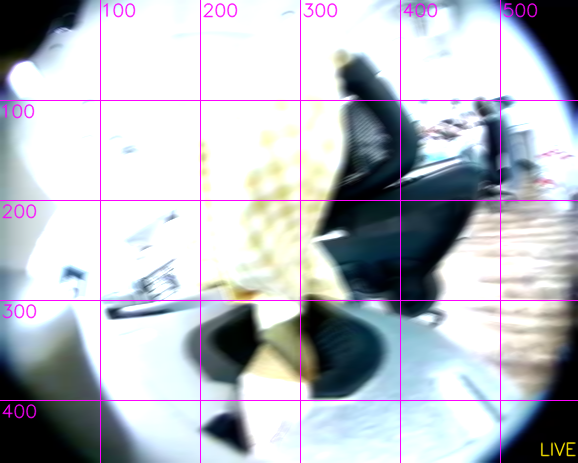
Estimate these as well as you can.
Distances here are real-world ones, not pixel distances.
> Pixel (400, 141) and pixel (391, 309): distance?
525 mm
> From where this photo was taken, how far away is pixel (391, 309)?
370 mm
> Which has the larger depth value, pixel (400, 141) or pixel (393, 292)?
Pixel (393, 292)
